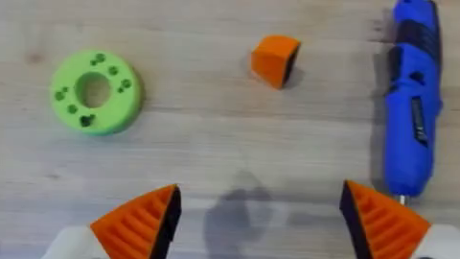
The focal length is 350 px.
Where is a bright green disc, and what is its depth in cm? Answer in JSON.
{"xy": [103, 120], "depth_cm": 35.6}
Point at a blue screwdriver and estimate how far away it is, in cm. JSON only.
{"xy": [414, 104], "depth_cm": 34.5}
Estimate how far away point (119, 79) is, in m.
0.360
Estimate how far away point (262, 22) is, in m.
0.391
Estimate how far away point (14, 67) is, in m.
0.378
